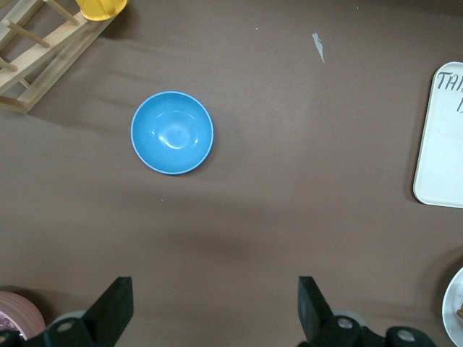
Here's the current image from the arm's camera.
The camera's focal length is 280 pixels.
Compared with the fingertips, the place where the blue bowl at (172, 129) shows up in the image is higher.
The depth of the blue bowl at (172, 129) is 493 millimeters.
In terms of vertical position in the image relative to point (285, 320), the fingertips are further up.
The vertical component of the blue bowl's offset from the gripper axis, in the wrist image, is 116 millimeters up.
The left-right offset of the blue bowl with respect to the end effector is 98 millimeters left.
